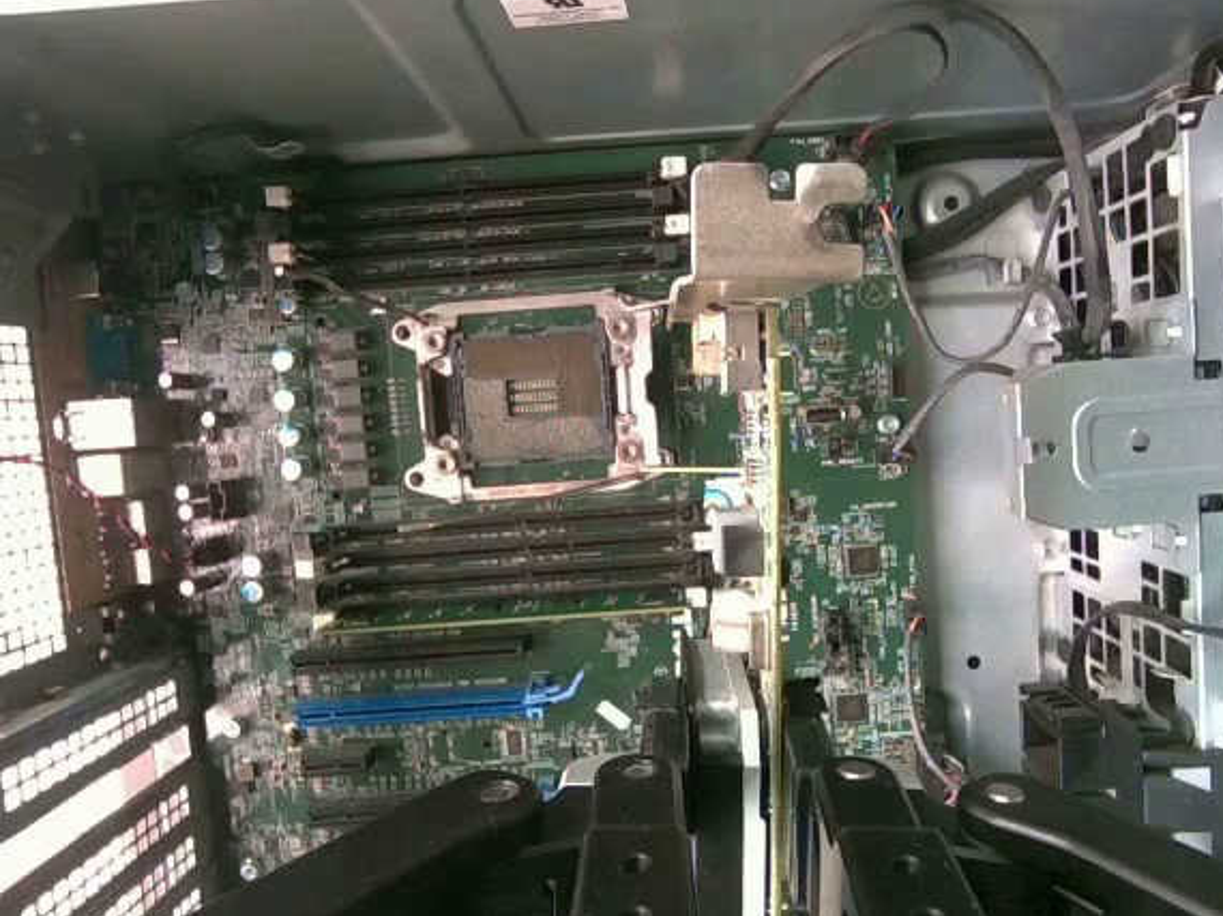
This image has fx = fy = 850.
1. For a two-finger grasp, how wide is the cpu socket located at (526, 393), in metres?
It measures about 0.086 m.
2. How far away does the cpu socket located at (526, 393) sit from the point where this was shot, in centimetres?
That's 32.0 cm.
